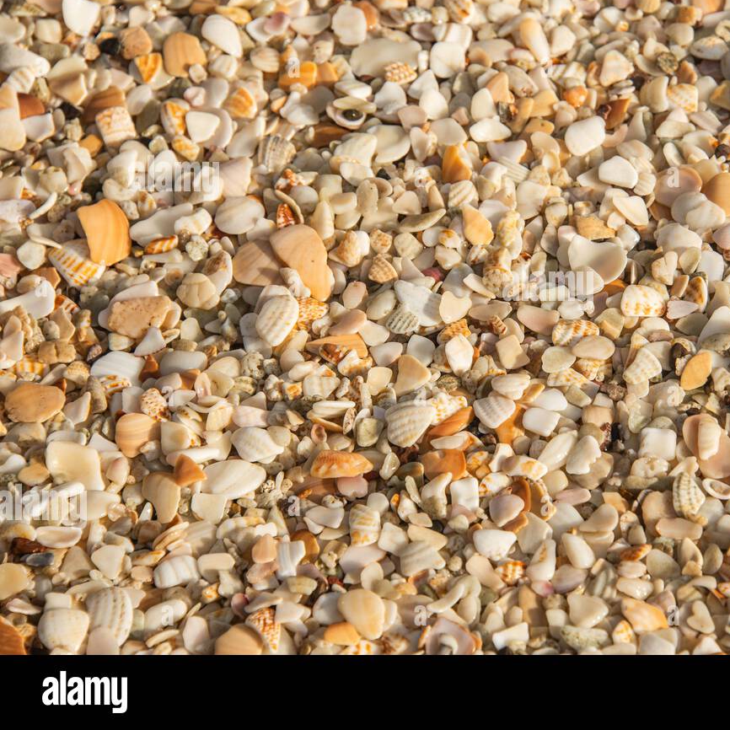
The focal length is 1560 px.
Compute the depth of the seashell at (305, 256) in camera coordinates. Report lengths in cm. Answer: Somewhere near 35.5 cm.
what is distance of the surface at (389, 525) to the camera
Report lengths in cm. Answer: Estimated at 32.5 cm.
distance camera the surface at (118, 185)
Report lengths in cm. Answer: Roughly 37.1 cm.
depth of the surface at (233, 212)
Report lengths in cm. Answer: I'd estimate 36.5 cm.
please estimate depth for the surface at (425, 347)
Report lengths in cm. Answer: It's roughly 34.8 cm from the lens.
